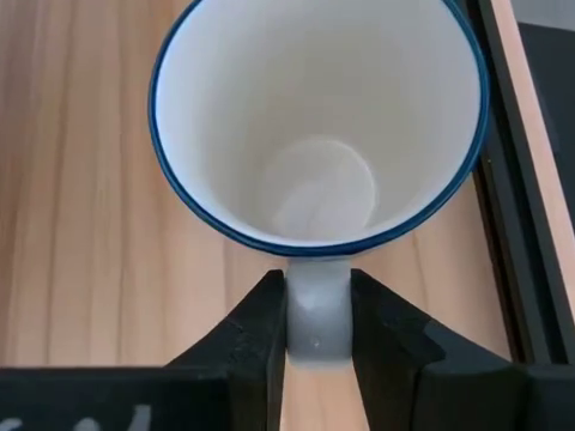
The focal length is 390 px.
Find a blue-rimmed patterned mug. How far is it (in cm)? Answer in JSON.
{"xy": [318, 95], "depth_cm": 14.0}
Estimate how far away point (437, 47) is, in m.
0.108
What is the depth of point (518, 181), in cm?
18.5
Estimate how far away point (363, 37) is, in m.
0.120
